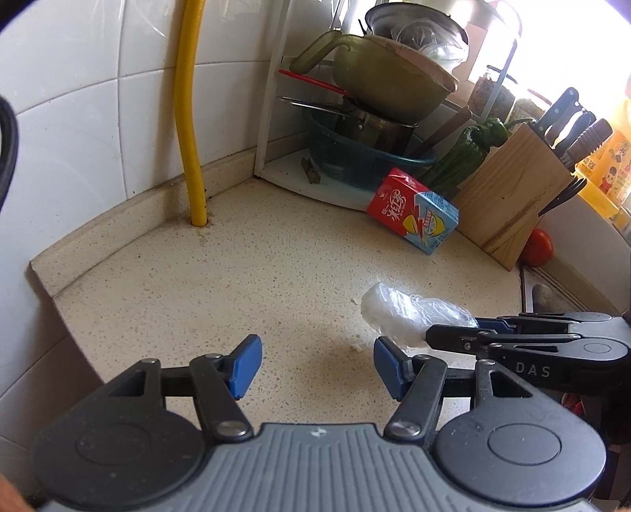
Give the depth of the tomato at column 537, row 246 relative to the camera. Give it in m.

0.402

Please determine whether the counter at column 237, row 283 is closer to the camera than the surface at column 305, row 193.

yep

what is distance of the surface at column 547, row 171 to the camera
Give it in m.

0.302

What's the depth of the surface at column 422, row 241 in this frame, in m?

0.369

